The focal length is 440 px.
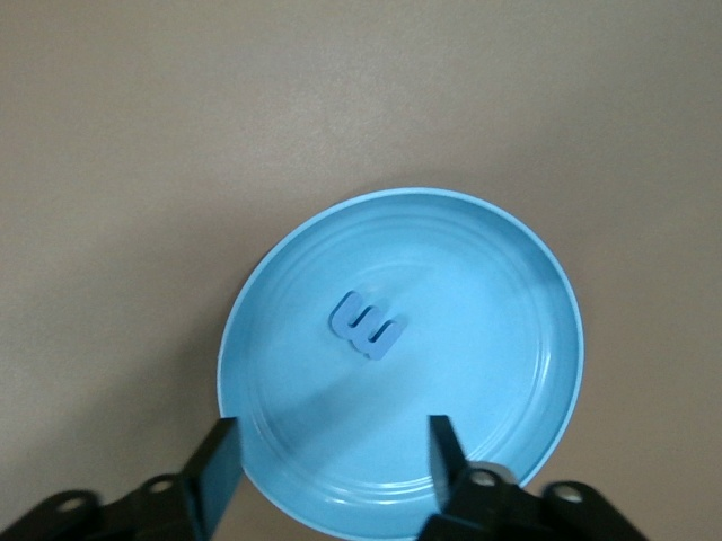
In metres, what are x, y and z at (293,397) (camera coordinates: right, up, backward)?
(-0.038, -0.068, -0.239)

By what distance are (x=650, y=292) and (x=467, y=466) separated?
0.713ft

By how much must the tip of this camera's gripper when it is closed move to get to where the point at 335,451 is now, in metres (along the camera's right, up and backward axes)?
(-0.005, -0.042, -0.084)

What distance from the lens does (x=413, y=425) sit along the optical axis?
25.4 cm

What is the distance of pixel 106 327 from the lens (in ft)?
0.734

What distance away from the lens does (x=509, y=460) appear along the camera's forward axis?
257 mm

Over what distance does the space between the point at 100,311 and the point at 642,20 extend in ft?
1.083

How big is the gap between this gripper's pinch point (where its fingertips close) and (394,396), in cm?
9.1

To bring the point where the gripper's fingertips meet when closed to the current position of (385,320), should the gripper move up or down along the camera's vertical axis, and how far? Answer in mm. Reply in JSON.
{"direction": "up", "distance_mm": 33}

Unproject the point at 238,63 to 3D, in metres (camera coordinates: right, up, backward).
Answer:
(-0.061, 0.102, -0.212)

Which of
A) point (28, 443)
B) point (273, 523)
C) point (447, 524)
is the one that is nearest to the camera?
point (447, 524)

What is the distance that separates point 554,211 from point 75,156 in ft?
0.832

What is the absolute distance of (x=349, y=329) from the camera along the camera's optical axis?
23.6 centimetres

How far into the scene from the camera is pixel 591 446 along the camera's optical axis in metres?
0.285

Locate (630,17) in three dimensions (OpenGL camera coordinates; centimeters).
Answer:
(14.7, 14.0, -23.8)

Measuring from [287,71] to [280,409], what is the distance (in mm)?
176

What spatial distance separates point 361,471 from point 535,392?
112 millimetres

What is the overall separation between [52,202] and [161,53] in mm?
89

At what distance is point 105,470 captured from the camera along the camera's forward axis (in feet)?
0.776

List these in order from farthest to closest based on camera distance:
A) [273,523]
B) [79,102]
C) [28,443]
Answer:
[273,523] → [28,443] → [79,102]

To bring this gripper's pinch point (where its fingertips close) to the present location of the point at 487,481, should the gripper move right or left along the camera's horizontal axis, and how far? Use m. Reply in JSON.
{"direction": "right", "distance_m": 0.042}

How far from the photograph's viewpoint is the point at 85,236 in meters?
0.215

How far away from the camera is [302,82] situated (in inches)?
8.59

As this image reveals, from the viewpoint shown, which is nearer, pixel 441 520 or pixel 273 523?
pixel 441 520

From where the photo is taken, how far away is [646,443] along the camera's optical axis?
0.291 meters

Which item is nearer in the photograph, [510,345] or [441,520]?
[441,520]

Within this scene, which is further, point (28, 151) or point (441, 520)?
point (28, 151)
